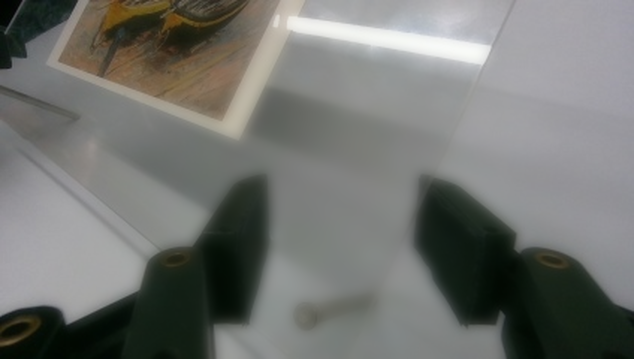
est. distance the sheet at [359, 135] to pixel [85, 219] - 191 mm
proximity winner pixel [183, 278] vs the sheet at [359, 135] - pixel [183, 278]
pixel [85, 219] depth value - 217 mm
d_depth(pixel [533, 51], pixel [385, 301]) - 82 mm
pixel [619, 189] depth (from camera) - 160 mm
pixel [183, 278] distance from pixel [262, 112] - 200 mm
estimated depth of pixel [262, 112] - 248 mm
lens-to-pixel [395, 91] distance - 232 mm
